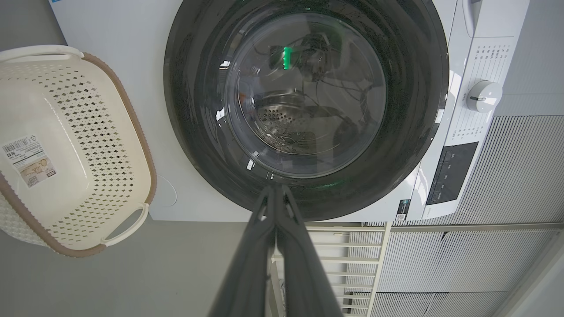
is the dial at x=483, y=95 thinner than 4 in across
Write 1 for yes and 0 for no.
1

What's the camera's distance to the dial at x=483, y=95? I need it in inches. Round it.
13 in

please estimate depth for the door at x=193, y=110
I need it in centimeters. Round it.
37 cm

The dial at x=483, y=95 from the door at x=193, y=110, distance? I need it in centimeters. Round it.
48 cm

